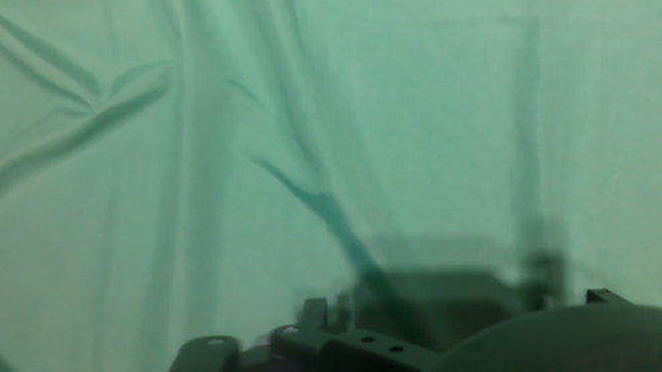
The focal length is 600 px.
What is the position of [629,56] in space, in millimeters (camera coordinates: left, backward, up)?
(-207, -412, 89)

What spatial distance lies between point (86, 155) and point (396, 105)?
221mm

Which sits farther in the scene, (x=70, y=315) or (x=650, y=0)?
(x=70, y=315)

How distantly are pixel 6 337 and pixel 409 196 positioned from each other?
303 mm

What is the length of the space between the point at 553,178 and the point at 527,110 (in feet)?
0.167

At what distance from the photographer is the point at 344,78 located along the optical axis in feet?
1.385

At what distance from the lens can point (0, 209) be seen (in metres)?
0.437

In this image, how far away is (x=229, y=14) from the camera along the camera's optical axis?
0.422 metres

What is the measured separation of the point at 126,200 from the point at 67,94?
8.4 centimetres

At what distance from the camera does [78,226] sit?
435 mm

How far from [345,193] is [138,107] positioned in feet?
0.516

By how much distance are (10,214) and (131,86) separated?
0.410ft

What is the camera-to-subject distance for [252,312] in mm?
434

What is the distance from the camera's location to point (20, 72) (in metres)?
0.430

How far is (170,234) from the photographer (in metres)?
0.432

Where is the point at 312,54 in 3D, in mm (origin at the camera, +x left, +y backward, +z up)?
(13, -422, 92)

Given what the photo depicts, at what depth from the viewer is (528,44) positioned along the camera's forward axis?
415mm

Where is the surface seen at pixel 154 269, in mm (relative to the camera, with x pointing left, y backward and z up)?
(124, -434, -59)

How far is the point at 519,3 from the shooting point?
414 millimetres
